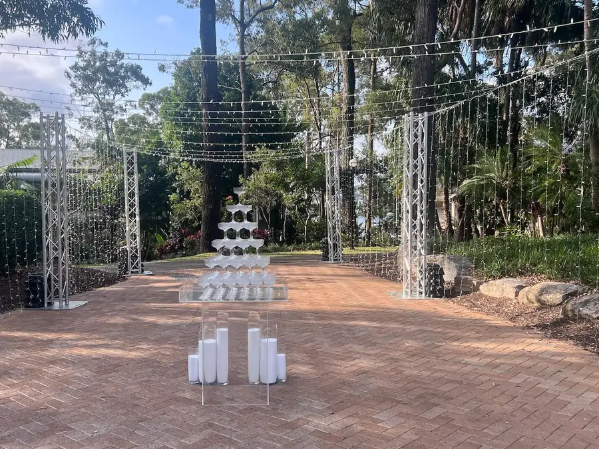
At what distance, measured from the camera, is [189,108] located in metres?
20.6

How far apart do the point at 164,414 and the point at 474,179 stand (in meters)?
12.0

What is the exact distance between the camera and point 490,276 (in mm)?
8364

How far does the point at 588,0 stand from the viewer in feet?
34.4

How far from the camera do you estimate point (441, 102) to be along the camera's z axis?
47.4ft

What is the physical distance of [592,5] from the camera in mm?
11743

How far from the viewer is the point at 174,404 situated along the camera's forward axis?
3457mm

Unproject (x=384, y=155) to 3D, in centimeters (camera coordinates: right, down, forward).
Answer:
(358, -293, 2072)

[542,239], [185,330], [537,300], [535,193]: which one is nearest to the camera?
[185,330]

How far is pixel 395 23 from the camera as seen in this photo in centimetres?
1574

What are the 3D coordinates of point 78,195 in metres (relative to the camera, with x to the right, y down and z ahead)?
(-6.02, -0.80, 12.61)

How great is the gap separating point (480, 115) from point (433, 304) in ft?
31.3

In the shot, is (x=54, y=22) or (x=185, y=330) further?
(x=54, y=22)

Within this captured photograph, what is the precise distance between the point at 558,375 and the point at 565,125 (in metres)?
10.2

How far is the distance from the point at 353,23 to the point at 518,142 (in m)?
8.09

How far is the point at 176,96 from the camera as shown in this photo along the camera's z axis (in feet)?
71.0

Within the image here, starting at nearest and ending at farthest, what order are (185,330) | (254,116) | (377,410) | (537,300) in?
(377,410), (185,330), (537,300), (254,116)

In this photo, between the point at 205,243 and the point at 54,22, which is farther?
the point at 205,243

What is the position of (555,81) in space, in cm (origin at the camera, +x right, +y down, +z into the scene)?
(788, -443, 1544)

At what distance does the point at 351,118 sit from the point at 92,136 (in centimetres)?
1325

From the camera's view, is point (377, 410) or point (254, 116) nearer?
point (377, 410)

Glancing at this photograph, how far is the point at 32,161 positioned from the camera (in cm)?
1011

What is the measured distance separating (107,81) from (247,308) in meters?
29.8
